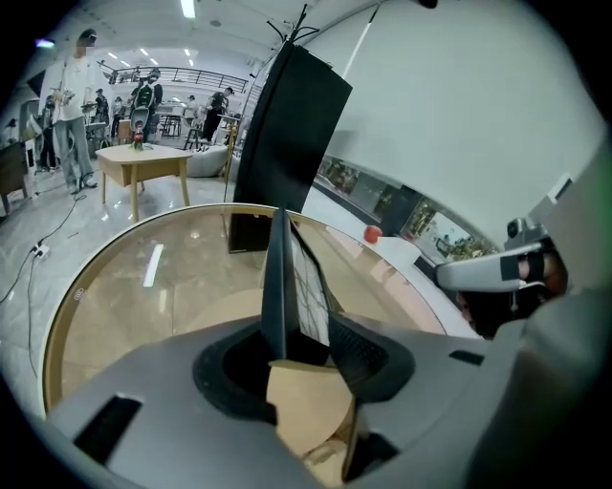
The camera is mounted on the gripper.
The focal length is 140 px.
Please identify which of point column 347, row 237 and point column 359, row 186 is nearest the camera.
Point column 347, row 237.
I need the actual distance from point column 429, row 175 to the tall black panel at pixel column 288, row 135, not the on-screen one. Answer in mm.
About 630 millimeters.
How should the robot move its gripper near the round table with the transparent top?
It should approach slowly and avoid pressing or striking the transparent surface, which may be fragile.
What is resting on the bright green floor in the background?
The floor is pale grey, not green.
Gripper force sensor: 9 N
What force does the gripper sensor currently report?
The gripper force sensor reports 9 N.
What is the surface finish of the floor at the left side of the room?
The floor has a smooth, glossy finish that reflects light.
What distance is the tall black panel at pixel column 288, row 135 from the camera at in mm?
About 540 millimeters.
